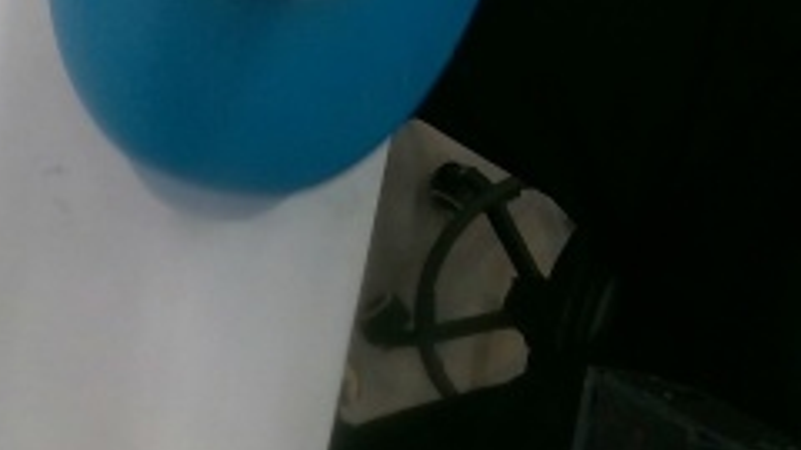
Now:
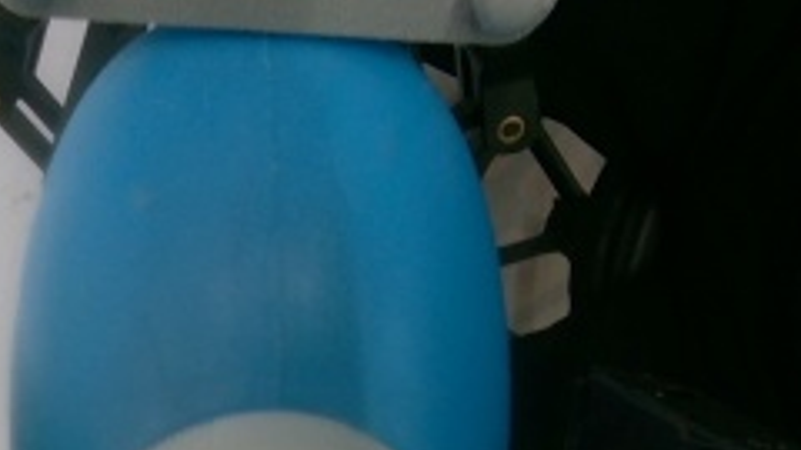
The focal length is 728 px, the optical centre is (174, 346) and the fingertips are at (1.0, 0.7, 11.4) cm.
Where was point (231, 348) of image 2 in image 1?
[413, 19]
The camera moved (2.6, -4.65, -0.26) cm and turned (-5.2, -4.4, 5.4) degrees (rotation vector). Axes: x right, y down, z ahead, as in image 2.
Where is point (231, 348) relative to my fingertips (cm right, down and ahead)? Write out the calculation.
In image 1: (413, 19)
Lens distortion: small
With the camera's turn undone = (413, 19) rotated by (5.2, 4.4, -5.4) degrees = (452, -101)
Parallax in y = -101 − 348 = -449 px
Pixels from centre = -101 − 346 = -447 px
Depth = (focal length × move down − pixels from centre × move ahead) ÷ parallax = (728 × (-4.65) − (-447) × (-0.26)) ÷ (-449) = (-3385.2 − 116.22) ÷ (-449) = -3501.42 ÷ (-449) = 7.8 cm
Right of the camera = (x − centre x) × depth ÷ focal length = (231 − 174) × 7.8 ÷ 728 = 0.6 cm
Down from the camera = (y − centre y) × depth ÷ focal length = (348 − 346) × 7.8 ÷ 728 = 0.0 cm
Offset = (right, down, depth) − fingertips = (0.6, 0.0, 7.8) − (1.0, 0.7, 11.4) = (-0.4, -0.7, -3.6) cm
Between the fingers? maybe
